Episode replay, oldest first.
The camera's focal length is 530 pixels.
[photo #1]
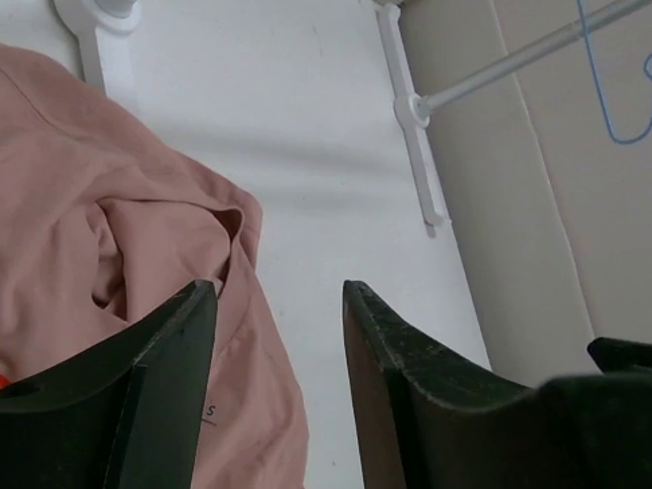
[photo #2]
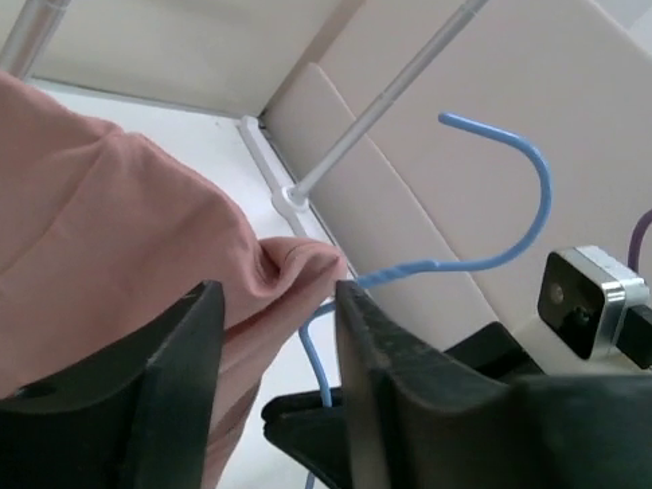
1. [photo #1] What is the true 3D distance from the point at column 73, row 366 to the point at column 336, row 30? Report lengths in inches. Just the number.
27.7
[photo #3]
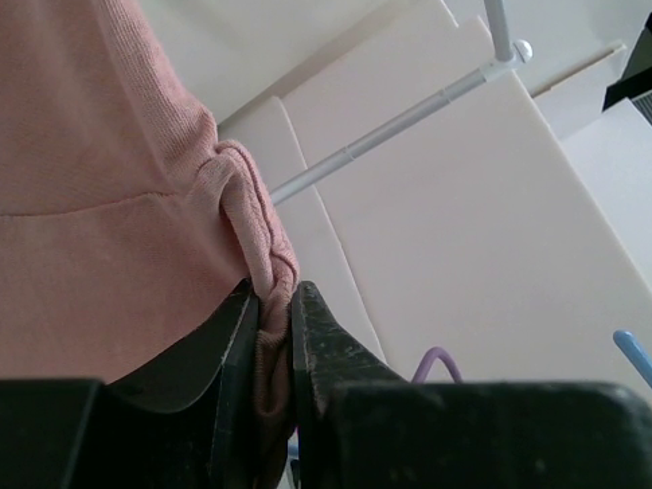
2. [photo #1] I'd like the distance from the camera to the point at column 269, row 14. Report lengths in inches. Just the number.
23.1
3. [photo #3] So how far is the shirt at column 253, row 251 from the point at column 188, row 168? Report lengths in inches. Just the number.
1.2
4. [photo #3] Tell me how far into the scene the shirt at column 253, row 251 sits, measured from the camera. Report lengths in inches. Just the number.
5.1
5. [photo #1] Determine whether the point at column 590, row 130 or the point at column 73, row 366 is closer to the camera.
point at column 73, row 366
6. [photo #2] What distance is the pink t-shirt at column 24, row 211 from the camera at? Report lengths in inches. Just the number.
7.1
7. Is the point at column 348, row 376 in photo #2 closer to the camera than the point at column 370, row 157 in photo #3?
Yes.
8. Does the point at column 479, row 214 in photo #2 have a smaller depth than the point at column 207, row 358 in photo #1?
No.
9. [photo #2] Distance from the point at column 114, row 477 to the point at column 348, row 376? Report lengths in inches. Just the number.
2.1
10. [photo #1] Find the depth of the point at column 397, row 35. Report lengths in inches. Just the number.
32.8
